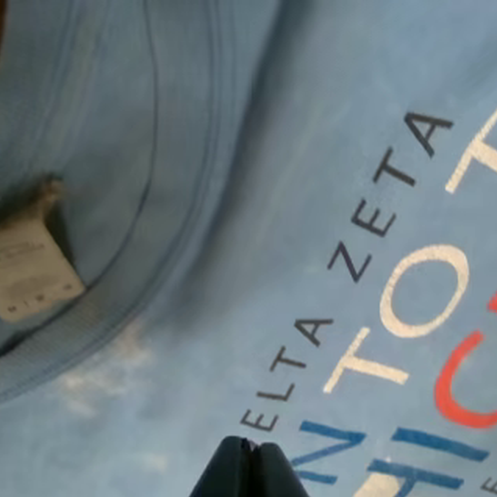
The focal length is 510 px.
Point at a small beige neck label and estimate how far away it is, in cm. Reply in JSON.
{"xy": [21, 274], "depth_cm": 15.1}
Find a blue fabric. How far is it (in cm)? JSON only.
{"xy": [239, 124], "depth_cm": 14.4}
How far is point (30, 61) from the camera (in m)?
0.128
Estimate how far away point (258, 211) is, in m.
0.157
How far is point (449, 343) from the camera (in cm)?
19.8
